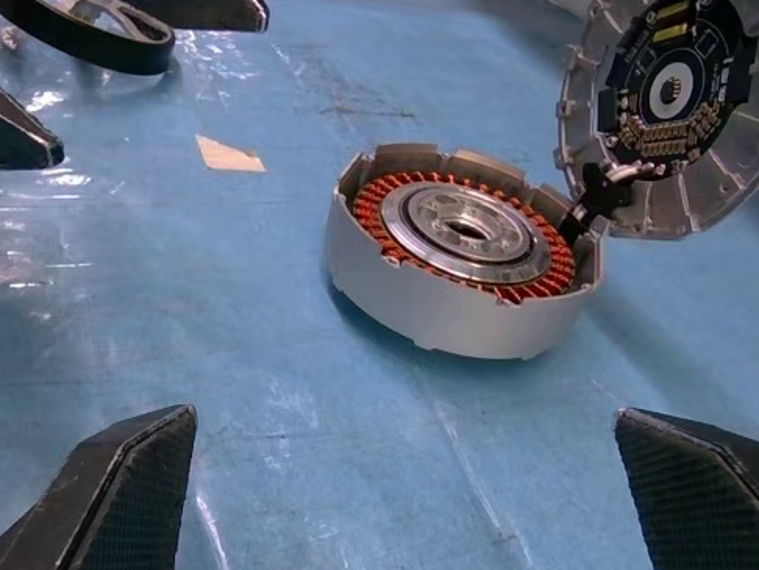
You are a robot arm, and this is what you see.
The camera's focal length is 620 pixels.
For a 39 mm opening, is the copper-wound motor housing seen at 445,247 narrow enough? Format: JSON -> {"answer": false}
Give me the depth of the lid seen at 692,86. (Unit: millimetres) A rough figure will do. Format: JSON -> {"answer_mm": 196}
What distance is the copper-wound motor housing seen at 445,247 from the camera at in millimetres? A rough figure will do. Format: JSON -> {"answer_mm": 213}
